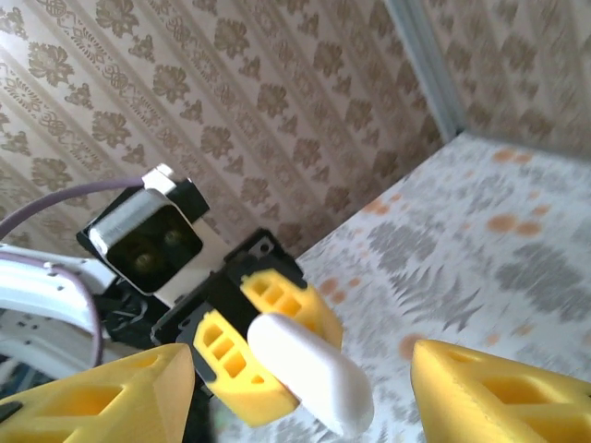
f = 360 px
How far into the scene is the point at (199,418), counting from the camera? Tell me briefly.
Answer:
From where the picture was taken, the point at (199,418) is about 56.6 cm away.
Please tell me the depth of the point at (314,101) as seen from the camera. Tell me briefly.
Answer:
The point at (314,101) lies at roughly 75.7 cm from the camera.
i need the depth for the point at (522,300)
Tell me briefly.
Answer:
The z-distance from the camera to the point at (522,300) is 44.4 cm.
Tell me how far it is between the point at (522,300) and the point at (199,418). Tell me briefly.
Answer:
Going straight from the point at (522,300) to the point at (199,418) covers 49.9 cm.
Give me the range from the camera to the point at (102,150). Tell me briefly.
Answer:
Along the camera's viewing axis, the point at (102,150) is 68.1 cm out.
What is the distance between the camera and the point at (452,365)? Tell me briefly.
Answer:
The range from the camera to the point at (452,365) is 7.5 cm.
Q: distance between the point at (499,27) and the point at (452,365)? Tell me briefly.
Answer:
The distance of the point at (499,27) from the point at (452,365) is about 68.0 cm.
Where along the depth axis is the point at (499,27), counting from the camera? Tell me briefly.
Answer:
Measured from the camera, the point at (499,27) is 58.0 cm away.
